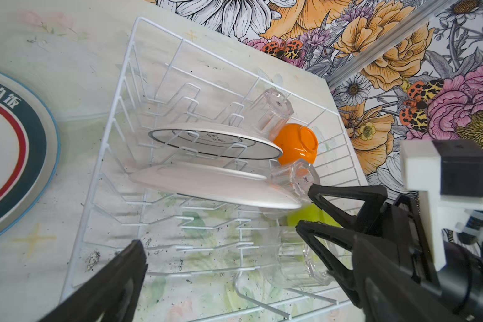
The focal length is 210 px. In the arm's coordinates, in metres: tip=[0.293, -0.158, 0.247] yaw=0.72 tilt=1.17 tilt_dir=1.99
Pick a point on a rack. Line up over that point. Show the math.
Rack: at (179, 84)
Spot straight below the gripper: (134, 279)
Gap right in the image ≈ -0.006 m, ignoring height (the point only appears right of the landing spot because of the viewpoint)
Gap up in the image ≈ 0.301 m
Image right, in the arm's axes = (cos(yaw), sin(yaw)) = (cos(0.72), sin(0.72)) = (0.752, 0.659)
Image up, in the arm's axes = (-sin(yaw), cos(yaw)) = (-0.659, 0.752)
Move = gap right × image right + gap up × image up = -0.006 × (0.752, 0.659) + 0.301 × (-0.659, 0.752) = (-0.203, 0.222) m
Target = tip + move = (0.293, -0.158) + (-0.203, 0.222) = (0.090, 0.064) m
Distance to move = √((-0.203)² + 0.222²) = 0.301 m
Lined up to begin with (within 0.02 m)? 0.301 ≥ 0.02, so no
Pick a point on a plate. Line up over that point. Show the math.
Plate: at (7, 140)
Spot straight below the gripper: (134, 279)
Gap right in the image ≈ -0.162 m
Gap up in the image ≈ 0.111 m
Image right, in the arm's axes = (cos(yaw), sin(yaw)) = (cos(0.72), sin(0.72)) = (0.752, 0.659)
Image up, in the arm's axes = (-sin(yaw), cos(yaw)) = (-0.659, 0.752)
Move = gap right × image right + gap up × image up = -0.162 × (0.752, 0.659) + 0.111 × (-0.659, 0.752) = (-0.195, -0.023) m
Target = tip + move = (0.293, -0.158) + (-0.195, -0.023) = (0.098, -0.181) m
Distance to move = √((-0.195)² + (-0.023)²) = 0.196 m
Lined up to begin with (within 0.02 m)? 0.196 ≥ 0.02, so no
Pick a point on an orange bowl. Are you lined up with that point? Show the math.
Orange bowl: at (296, 139)
Spot straight below the gripper: (134, 279)
Gap right in the image ≈ 0.228 m
Gap up in the image ≈ 0.228 m
Image right, in the arm's axes = (cos(yaw), sin(yaw)) = (cos(0.72), sin(0.72)) = (0.752, 0.659)
Image up, in the arm's axes = (-sin(yaw), cos(yaw)) = (-0.659, 0.752)
Move = gap right × image right + gap up × image up = 0.228 × (0.752, 0.659) + 0.228 × (-0.659, 0.752) = (0.021, 0.322) m
Target = tip + move = (0.293, -0.158) + (0.021, 0.322) = (0.314, 0.164) m
Distance to move = √(0.021² + 0.322²) = 0.323 m
Lined up (within 0.02 m)? 0.323 ≥ 0.02, so no
